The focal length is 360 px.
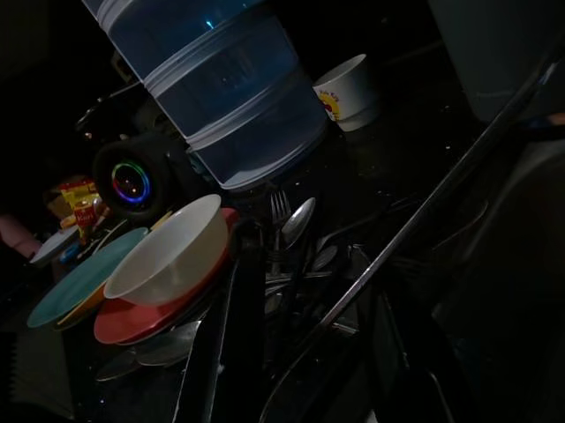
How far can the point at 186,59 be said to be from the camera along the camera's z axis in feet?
1.646

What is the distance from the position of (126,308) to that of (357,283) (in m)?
0.369

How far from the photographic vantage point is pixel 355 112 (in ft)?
1.629

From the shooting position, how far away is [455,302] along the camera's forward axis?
24.1 centimetres

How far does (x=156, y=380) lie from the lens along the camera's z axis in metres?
0.275

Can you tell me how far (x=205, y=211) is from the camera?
413 mm

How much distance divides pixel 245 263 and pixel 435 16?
326 millimetres

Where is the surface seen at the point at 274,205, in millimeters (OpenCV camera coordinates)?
(-9, 2, 441)

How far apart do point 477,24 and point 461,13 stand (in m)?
0.016

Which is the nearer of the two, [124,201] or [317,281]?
[317,281]

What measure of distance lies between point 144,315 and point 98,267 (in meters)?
0.267

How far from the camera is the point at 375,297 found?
83mm

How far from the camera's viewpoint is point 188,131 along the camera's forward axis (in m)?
0.582

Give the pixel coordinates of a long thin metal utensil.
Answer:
[440, 193]

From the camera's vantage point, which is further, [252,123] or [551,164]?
[252,123]

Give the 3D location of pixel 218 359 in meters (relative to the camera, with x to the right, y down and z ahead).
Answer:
(-0.012, 0.029, 0.066)

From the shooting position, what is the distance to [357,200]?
1.147 ft

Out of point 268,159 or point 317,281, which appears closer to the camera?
point 317,281
